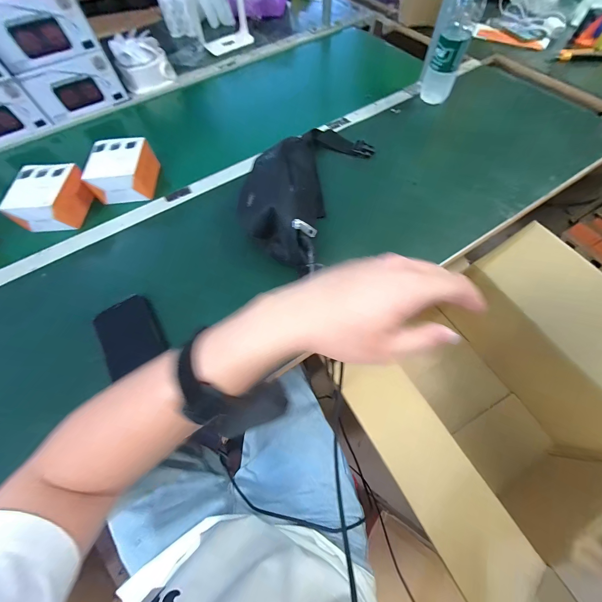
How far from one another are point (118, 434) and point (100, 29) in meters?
1.28

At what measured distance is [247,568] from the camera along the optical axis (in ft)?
0.99

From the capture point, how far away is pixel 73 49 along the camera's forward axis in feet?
1.83

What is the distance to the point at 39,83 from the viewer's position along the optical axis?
22.24 inches

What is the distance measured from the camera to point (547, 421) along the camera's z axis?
0.69 m

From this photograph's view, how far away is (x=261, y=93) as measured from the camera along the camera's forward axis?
87.1cm

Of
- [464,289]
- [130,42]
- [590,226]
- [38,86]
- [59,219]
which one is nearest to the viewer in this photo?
[464,289]

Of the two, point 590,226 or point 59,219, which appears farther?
point 590,226

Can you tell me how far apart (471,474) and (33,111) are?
1.21m

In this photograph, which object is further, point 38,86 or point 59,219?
point 38,86

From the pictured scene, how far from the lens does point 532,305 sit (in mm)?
630

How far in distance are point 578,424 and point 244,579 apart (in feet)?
2.65

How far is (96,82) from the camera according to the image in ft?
2.03

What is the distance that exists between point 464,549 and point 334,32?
1320 mm

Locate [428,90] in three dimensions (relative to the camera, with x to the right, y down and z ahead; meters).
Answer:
(0.298, -0.493, 0.603)

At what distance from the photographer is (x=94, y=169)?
1.636ft

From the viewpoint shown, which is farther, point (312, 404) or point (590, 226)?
point (590, 226)

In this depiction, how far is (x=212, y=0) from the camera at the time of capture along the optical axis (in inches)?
30.94

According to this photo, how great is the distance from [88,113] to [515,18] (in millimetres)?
1198

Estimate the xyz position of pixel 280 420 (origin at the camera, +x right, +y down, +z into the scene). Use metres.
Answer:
(-0.039, 0.222, 0.481)

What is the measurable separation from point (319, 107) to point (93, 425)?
117.7cm

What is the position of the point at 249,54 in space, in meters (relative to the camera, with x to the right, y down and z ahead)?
(-0.150, -0.713, 0.747)

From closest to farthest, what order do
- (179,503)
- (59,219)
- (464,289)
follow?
(464,289), (179,503), (59,219)
